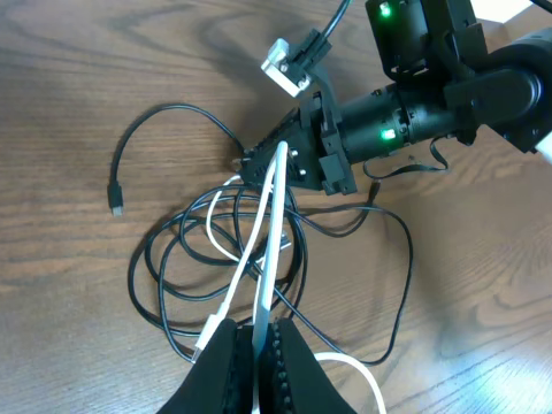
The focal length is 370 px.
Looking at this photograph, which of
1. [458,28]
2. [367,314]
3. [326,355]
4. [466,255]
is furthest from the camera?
[466,255]

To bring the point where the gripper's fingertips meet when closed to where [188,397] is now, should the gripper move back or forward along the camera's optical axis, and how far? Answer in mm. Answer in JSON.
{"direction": "back", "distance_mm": 36}

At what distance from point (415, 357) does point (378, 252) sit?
14.1cm

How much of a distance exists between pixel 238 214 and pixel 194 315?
0.114 metres

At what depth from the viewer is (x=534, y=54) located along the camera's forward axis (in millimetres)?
246

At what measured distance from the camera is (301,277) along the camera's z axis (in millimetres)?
428

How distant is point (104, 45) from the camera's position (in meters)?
0.374

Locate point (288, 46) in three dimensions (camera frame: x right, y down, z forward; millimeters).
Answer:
(9, -129, 300)

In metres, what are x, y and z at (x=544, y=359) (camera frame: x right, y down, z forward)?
(0.444, 0.253, 0.636)

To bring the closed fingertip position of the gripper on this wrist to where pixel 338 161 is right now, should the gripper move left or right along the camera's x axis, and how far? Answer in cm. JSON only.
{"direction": "right", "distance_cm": 5.7}

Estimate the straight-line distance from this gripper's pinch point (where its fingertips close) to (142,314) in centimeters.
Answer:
26.7

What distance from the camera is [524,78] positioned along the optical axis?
9.61 inches

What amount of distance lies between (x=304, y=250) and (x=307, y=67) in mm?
211

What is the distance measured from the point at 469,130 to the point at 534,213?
0.549m

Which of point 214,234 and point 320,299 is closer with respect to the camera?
point 214,234

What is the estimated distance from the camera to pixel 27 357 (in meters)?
0.278

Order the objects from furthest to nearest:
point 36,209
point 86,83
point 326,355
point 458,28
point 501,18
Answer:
point 501,18 → point 326,355 → point 86,83 → point 36,209 → point 458,28

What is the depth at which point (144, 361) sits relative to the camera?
0.321 metres

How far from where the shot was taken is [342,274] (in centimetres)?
45.9

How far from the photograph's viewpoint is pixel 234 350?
0.078 metres

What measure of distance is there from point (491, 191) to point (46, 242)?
0.693m

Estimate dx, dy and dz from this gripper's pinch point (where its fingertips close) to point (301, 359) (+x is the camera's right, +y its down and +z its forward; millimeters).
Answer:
(11, -5, -23)

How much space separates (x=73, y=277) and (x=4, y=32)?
234mm

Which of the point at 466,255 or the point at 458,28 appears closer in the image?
the point at 458,28

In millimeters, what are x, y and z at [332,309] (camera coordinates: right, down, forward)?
(66, 120, 438)

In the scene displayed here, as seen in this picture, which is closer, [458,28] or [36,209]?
[458,28]

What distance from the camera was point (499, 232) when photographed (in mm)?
662
